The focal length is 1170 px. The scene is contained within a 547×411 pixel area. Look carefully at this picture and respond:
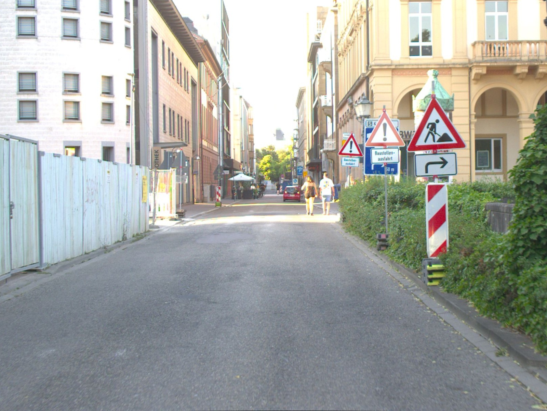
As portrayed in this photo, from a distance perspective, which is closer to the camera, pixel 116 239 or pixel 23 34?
pixel 116 239

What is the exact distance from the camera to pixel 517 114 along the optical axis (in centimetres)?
6338

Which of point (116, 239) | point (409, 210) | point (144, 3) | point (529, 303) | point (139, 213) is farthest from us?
point (144, 3)

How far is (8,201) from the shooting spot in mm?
17158

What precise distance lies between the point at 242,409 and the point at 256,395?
1.54 ft

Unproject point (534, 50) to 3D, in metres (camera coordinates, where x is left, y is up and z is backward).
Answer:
(-12.93, 7.62, -57.99)

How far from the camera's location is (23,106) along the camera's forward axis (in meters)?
51.1

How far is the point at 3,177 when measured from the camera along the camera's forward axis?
55.2 ft

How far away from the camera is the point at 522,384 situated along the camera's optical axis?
8.95 meters

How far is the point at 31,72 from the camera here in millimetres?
51155

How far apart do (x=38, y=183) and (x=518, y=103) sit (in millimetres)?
47240

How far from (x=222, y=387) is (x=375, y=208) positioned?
1782 cm

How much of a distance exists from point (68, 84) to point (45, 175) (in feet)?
106

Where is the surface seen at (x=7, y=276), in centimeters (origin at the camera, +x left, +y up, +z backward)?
(390, -104, -1717)

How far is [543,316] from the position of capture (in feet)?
33.8

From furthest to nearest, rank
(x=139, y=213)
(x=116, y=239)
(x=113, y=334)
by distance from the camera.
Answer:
(x=139, y=213) > (x=116, y=239) > (x=113, y=334)

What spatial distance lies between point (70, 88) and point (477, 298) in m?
39.8

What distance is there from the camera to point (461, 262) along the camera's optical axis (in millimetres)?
15381

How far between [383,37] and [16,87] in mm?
19725

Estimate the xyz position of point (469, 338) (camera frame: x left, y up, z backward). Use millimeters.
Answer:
(-1946, -1311, -11612)

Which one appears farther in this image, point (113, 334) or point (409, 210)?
point (409, 210)

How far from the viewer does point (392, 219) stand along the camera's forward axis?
81.8 feet

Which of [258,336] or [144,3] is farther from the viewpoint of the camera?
[144,3]
